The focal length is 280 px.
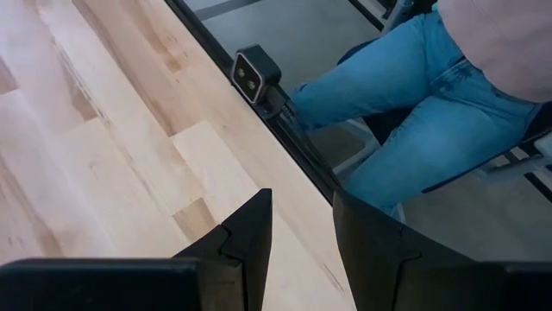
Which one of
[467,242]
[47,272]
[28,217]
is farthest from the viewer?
[467,242]

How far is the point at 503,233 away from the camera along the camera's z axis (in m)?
1.368

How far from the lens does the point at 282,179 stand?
29.8cm

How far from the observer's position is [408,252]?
6.1cm

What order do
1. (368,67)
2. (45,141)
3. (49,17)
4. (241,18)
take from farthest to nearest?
1. (241,18)
2. (368,67)
3. (49,17)
4. (45,141)

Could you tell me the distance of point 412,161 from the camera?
0.677m

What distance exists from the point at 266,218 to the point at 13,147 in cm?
29.0

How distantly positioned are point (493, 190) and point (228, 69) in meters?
1.692

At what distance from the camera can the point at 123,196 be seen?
0.255m

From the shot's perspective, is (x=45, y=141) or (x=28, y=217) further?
(x=45, y=141)

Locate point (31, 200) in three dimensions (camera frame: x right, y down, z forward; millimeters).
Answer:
(-212, 37, 237)

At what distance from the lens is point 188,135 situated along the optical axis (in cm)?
29.5

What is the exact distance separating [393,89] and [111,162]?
715 millimetres

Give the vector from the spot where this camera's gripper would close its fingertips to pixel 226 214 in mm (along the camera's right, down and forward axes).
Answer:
(-60, 36, 160)

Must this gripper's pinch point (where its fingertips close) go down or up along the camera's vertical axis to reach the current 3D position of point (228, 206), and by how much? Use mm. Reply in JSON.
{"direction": "down", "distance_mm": 28}

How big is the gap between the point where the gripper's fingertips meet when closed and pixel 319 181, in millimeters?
199

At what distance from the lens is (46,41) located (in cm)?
30.1

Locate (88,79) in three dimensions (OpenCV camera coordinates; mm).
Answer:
(-202, -84, 295)

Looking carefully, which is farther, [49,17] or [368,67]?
[368,67]

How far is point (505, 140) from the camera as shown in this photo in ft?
2.324

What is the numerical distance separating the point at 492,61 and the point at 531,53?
0.065 meters

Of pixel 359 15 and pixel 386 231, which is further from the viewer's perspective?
pixel 359 15

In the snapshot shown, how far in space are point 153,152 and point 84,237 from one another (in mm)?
94

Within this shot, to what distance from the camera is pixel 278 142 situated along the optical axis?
316 mm

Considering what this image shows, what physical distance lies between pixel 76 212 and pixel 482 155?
0.837m

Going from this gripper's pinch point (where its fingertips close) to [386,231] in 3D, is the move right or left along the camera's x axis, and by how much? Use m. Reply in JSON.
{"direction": "right", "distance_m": 0.018}

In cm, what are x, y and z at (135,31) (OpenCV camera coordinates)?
(-17.2, -15.2, 33.4)
